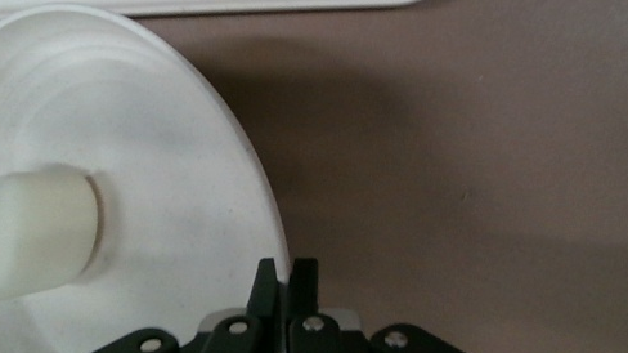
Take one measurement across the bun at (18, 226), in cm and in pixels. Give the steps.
Real size ≈ 4.7 cm
Opposite edges: (9, 174), (31, 293)
Size in the image = √((31 - 9)² + (293 - 174)²) = 121 px
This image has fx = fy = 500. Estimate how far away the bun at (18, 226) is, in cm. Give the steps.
Depth = focal length · real size / size in the image = 500 · 4.7 / 121 = 19.4 cm
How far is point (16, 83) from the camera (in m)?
0.202
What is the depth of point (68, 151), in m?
0.207
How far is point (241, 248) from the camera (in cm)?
18.2
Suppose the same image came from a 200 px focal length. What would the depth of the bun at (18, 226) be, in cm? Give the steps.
Depth = focal length · real size / size in the image = 200 · 4.7 / 121 = 7.8 cm
